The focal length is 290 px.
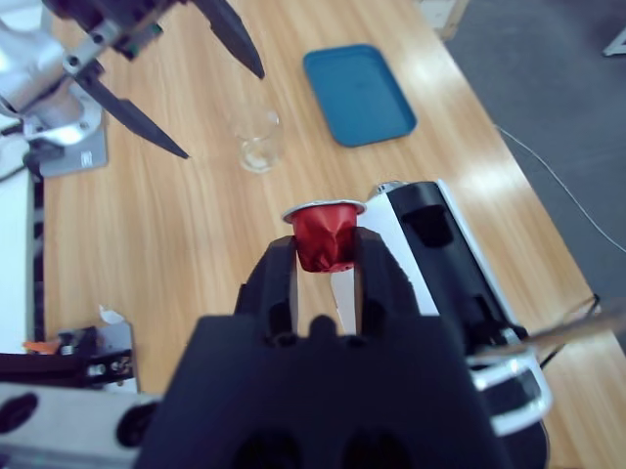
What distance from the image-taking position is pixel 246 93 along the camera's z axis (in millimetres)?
544

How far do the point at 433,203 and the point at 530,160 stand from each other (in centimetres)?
174.0

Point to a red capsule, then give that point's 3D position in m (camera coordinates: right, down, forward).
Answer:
(322,234), at (0.000, -0.006, 0.122)

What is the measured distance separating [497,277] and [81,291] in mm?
616

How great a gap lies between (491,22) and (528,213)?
2.249 meters

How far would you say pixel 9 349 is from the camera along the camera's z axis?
35.9cm

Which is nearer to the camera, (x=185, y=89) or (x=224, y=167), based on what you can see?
(x=224, y=167)

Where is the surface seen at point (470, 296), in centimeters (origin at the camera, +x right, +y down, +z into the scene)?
(11.2, 3.6, 21.8)

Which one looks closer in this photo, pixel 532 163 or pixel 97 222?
pixel 97 222

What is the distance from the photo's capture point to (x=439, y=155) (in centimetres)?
53.9

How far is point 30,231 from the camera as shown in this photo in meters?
0.416

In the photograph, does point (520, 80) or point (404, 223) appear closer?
point (404, 223)

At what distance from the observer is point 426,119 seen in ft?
1.858

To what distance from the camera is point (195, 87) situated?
21.10 inches

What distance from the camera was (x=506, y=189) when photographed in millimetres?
528

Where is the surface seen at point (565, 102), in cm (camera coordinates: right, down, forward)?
(151.5, -90.7, 175.8)

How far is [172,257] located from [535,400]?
17.25 inches

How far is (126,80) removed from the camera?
52.5cm
